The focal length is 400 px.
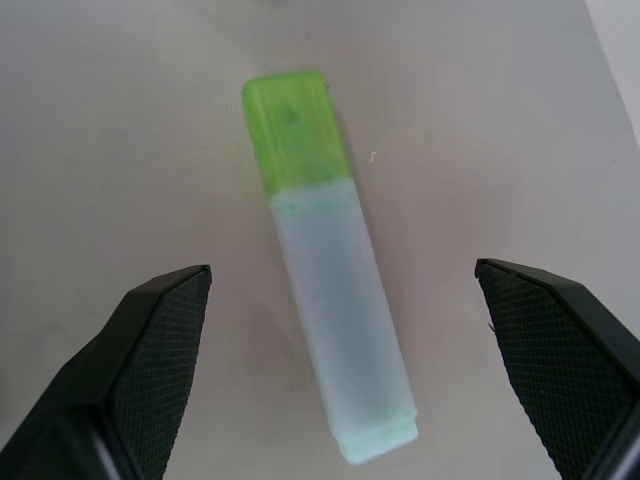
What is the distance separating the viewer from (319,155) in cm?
12.1

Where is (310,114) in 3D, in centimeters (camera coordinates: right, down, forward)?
(-0.1, -3.9, 12.2)

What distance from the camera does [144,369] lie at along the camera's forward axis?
0.06 metres

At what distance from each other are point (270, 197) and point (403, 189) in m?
0.05

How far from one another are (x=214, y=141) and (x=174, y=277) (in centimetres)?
5.6

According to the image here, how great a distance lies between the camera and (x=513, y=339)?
85mm

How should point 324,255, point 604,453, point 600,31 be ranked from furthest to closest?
1. point 600,31
2. point 324,255
3. point 604,453

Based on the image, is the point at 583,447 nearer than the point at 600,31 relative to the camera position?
Yes

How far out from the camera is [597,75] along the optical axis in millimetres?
176

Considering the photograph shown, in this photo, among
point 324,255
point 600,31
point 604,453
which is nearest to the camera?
point 604,453

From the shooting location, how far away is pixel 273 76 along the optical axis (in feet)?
0.40

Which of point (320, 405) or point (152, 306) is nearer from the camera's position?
point (152, 306)

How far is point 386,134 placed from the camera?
0.14 m

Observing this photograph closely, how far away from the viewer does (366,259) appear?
0.12m

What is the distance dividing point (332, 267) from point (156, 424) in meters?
0.07

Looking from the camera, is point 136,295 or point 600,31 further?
point 600,31

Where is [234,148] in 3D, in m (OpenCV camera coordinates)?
(-0.025, -0.029, 0.126)

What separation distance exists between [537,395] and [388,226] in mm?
70

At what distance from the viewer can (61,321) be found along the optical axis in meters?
0.11

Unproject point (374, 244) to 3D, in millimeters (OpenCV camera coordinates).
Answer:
(20, 2, 131)

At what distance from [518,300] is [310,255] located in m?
0.06

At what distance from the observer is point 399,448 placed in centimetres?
12.0

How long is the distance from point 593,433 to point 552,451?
13mm
